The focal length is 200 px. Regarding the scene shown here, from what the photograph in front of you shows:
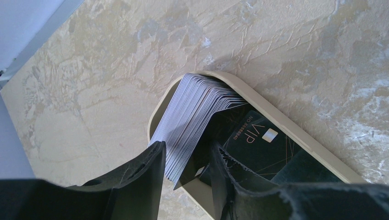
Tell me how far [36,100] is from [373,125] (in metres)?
0.454

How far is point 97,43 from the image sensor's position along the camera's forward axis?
0.805ft

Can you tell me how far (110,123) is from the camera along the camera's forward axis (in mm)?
265

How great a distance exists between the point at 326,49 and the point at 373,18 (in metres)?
0.030

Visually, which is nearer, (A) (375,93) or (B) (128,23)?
(A) (375,93)

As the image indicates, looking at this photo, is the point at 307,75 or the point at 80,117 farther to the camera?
the point at 80,117

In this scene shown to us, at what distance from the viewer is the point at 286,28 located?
0.499 feet

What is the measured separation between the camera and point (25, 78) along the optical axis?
13.35 inches

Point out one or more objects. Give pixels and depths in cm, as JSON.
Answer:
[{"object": "cards", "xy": [192, 115], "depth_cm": 13.4}, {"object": "tray", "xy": [275, 115], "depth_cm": 13.5}]

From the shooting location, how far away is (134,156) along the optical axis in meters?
0.257

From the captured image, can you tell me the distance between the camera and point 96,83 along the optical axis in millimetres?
261

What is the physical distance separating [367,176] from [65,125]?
38.2cm

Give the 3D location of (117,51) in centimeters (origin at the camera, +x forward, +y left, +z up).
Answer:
(23.4, 9.6, 7.3)

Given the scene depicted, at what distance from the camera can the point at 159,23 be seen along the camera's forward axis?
20.1 cm

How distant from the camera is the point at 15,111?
1.243ft

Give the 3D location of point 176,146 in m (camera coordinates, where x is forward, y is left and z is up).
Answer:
(0.143, 0.015, -0.025)

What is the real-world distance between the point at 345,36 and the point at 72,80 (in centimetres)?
32.0

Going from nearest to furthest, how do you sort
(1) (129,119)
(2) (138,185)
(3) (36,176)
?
(2) (138,185) < (1) (129,119) < (3) (36,176)
